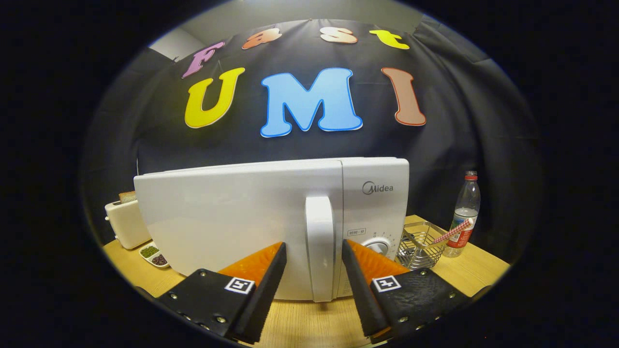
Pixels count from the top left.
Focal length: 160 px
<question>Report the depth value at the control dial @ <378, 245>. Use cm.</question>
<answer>14.0</answer>
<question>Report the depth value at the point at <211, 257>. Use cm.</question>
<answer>13.8</answer>
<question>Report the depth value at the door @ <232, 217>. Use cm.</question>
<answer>13.0</answer>
